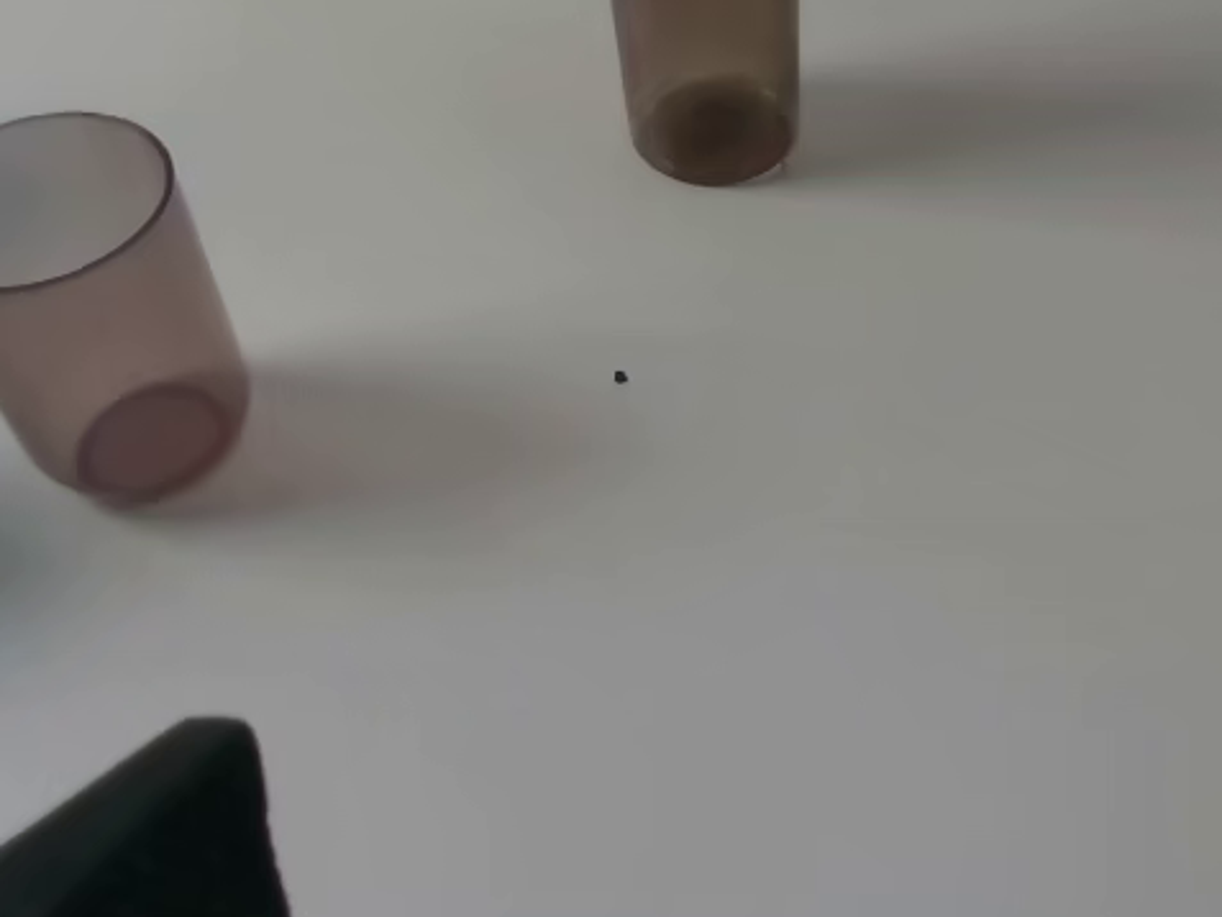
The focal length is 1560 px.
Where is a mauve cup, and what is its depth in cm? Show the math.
Pixel: (121, 372)
Endpoints: (124, 121), (124, 503)
Apparent size = 503 - 121 = 382 px
Real size: about 10.3 cm
Distance from the camera = focal length * real size / apparent size = 1560 * 10.3 / 382 = 42.1 cm
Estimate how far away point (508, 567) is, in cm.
41.8
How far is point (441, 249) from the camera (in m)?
0.501
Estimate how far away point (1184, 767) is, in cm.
38.0
